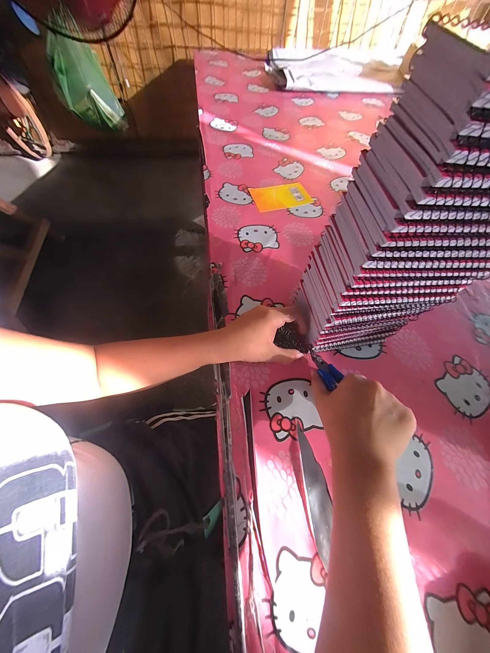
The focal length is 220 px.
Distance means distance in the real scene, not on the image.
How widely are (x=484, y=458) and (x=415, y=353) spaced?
14.7 centimetres

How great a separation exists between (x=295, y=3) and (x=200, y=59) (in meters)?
0.437

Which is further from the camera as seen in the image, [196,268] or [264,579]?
[196,268]

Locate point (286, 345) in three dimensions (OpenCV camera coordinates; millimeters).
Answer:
(57, 26, 309)

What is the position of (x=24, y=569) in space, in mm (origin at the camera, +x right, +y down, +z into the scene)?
(-139, 153, 140)

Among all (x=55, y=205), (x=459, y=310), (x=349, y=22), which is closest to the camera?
(x=459, y=310)

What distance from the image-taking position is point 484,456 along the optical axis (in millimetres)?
286

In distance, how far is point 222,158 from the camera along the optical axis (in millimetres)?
568

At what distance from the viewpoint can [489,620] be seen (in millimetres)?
218

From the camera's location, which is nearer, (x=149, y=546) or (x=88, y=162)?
(x=149, y=546)

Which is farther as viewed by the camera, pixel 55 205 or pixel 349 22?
pixel 55 205

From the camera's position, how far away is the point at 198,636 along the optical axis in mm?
344

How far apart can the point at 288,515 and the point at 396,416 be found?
0.520ft

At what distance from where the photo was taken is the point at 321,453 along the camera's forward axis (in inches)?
10.86

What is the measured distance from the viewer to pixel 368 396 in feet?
0.743

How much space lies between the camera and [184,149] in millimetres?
1228

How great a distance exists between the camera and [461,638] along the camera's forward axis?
8.33 inches

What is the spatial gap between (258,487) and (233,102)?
1025 mm

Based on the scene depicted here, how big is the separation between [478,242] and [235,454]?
1.024ft

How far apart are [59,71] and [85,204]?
64.5 cm

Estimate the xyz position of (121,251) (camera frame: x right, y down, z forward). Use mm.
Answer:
(-859, -523, 1549)

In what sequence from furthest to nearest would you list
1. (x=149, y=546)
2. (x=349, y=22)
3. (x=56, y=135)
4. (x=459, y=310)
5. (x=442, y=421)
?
1. (x=56, y=135)
2. (x=349, y=22)
3. (x=459, y=310)
4. (x=442, y=421)
5. (x=149, y=546)

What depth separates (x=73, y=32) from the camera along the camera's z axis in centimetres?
72.3
